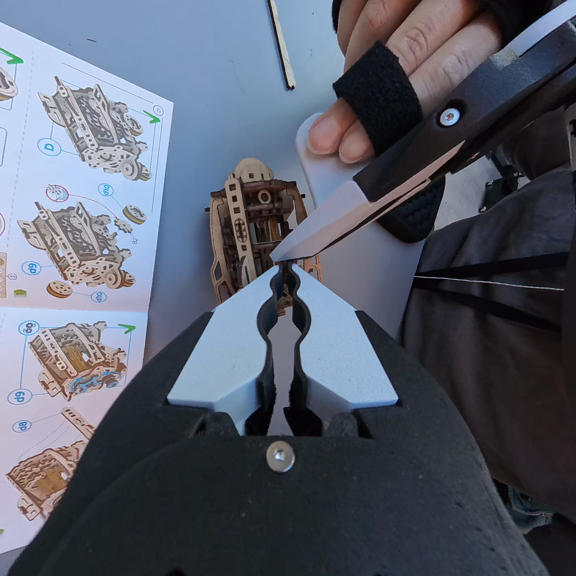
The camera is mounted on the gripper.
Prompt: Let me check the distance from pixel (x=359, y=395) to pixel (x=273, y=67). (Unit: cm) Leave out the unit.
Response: 26.5

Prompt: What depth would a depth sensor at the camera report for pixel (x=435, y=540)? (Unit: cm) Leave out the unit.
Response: 4.0

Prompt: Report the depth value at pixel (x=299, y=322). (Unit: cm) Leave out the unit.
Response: 10.8

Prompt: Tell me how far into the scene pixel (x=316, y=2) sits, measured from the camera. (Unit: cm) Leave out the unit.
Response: 22.4

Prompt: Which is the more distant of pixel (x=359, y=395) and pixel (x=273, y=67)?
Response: pixel (x=273, y=67)

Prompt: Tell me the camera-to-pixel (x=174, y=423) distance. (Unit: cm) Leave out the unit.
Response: 6.0

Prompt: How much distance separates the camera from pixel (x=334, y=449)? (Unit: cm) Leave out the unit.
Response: 5.1

